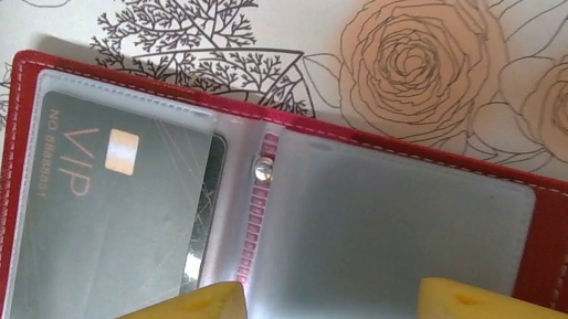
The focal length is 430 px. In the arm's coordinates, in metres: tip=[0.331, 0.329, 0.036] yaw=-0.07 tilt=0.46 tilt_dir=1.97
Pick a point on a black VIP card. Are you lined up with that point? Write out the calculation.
Black VIP card: at (123, 191)
Where the gripper would land: (345, 275)
Gap right in the image ≈ -0.058 m
Gap up in the image ≈ 0.022 m
Image right, in the arm's axes = (cos(yaw), sin(yaw)) = (cos(-0.07), sin(-0.07)) = (0.998, -0.070)
Image up, in the arm's axes = (-sin(yaw), cos(yaw)) = (0.070, 0.998)
Move = gap right * image right + gap up * image up = -0.058 * (0.998, -0.070) + 0.022 * (0.070, 0.998) = (-0.056, 0.026) m
New position = tip + move = (0.331, 0.329) + (-0.056, 0.026) = (0.275, 0.355) m
Distance to move = sqrt((-0.056)^2 + 0.026^2) = 0.062 m
Lined up (within 0.02 m)? 0.062 >= 0.02, so no
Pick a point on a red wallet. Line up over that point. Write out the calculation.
Red wallet: at (329, 219)
Where the gripper would land: (345, 275)
Gap right in the image ≈ -0.003 m
Gap up in the image ≈ 0.015 m
Image right, in the arm's axes = (cos(yaw), sin(yaw)) = (cos(-0.07), sin(-0.07)) = (0.998, -0.070)
Image up, in the arm's axes = (-sin(yaw), cos(yaw)) = (0.070, 0.998)
Move = gap right * image right + gap up * image up = -0.003 * (0.998, -0.070) + 0.015 * (0.070, 0.998) = (-0.002, 0.015) m
New position = tip + move = (0.331, 0.329) + (-0.002, 0.015) = (0.329, 0.344) m
Distance to move = sqrt((-0.002)^2 + 0.015^2) = 0.015 m
Lined up to begin with (within 0.02 m)? 0.015 < 0.02, so yes
